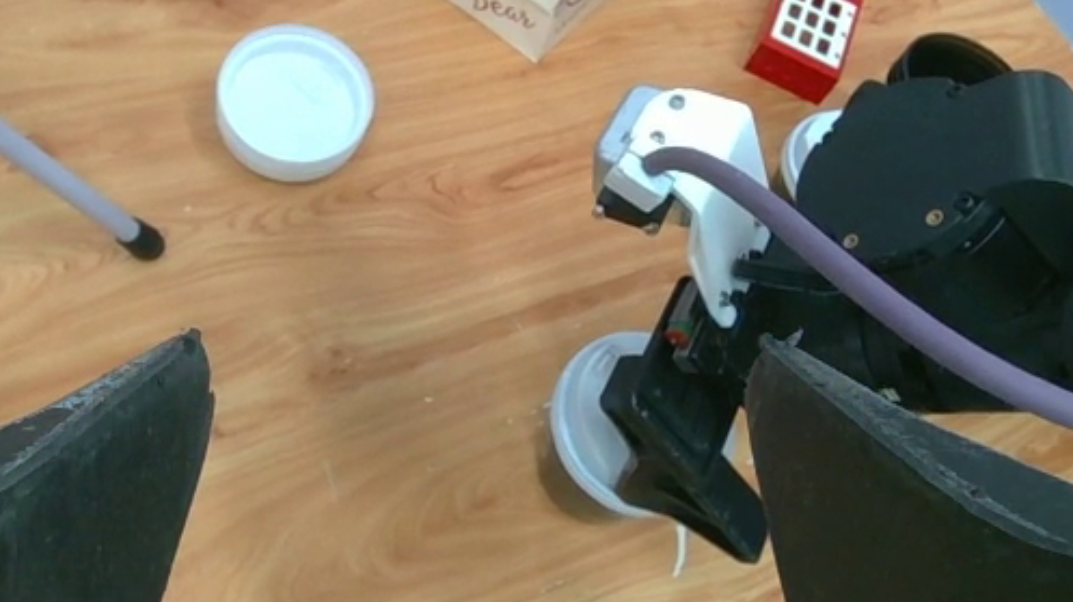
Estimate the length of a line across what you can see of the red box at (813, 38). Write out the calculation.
True size ≈ 6.3 cm
Endpoints: (766, 20), (845, 51)
Apparent size = √((845 - 766)² + (51 - 20)²) = 85 px
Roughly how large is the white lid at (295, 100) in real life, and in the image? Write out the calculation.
True size ≈ 9.8 cm
Endpoints: (295, 24), (295, 180)
Apparent size = 180 - 24 = 156 px
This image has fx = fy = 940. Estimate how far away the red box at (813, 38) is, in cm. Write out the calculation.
Depth = focal length · true size / apparent size = 940 · 6.3 / 85 = 69.7 cm
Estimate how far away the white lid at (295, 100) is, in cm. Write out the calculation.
Depth = focal length · true size / apparent size = 940 · 9.8 / 156 = 59.1 cm
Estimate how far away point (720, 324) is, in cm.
32.6
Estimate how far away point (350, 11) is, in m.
0.657
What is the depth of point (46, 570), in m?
0.092
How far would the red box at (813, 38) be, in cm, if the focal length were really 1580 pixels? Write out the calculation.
Depth = focal length · true size / apparent size = 1580 · 6.3 / 85 = 117.1 cm
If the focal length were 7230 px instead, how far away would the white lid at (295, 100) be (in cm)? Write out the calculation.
Depth = focal length · true size / apparent size = 7230 · 9.8 / 156 = 454.2 cm
